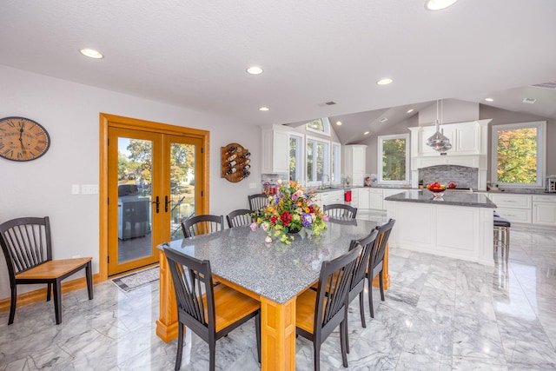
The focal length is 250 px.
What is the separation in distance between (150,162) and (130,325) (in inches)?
82.0

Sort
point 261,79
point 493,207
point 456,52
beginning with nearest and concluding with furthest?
point 456,52 < point 261,79 < point 493,207

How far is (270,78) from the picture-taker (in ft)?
8.61

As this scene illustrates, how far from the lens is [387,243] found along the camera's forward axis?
2.57m

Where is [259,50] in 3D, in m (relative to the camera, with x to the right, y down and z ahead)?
(-0.15, -1.09, 2.02)

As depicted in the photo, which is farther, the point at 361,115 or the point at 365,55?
the point at 361,115

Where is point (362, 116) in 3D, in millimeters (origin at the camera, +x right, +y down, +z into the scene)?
(2316, -1877, 6805)

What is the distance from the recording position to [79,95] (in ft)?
9.27

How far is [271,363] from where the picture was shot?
1.24m

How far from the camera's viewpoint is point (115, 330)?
2105mm

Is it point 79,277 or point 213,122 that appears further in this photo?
point 213,122

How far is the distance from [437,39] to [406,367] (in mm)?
2346

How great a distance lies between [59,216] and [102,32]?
6.85 feet

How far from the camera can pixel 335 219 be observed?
3.06 metres

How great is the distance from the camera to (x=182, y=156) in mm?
3879

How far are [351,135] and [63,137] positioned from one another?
7108 millimetres

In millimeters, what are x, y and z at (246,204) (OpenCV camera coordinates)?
(-625, 377, 4906)

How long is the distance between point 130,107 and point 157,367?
2934 millimetres

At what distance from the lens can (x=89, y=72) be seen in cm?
249

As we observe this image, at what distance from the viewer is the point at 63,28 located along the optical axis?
1717mm

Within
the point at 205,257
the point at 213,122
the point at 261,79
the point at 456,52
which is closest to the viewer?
the point at 205,257

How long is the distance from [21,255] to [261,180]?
3648 mm

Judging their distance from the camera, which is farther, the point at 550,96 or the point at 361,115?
the point at 361,115
